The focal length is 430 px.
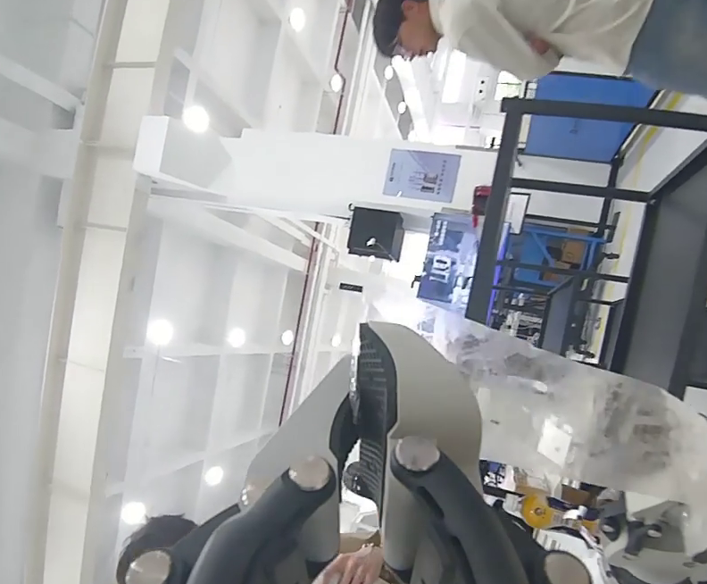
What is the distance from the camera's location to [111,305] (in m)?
2.894

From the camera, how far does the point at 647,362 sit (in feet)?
2.380

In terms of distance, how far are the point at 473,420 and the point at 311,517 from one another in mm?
41

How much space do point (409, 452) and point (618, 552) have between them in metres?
0.315

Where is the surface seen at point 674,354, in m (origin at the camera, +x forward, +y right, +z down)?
(0.611, 0.497, 0.099)

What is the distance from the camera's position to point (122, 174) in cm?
299.2

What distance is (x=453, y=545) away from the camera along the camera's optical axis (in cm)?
6.5

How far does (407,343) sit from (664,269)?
841 mm

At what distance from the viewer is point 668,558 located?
0.861ft

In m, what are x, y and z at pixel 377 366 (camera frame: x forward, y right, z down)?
(0.106, 0.006, 0.020)

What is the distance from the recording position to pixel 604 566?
0.313 meters

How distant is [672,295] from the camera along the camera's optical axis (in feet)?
2.215

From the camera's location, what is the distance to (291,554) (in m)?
0.072

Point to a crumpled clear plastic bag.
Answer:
(595, 416)
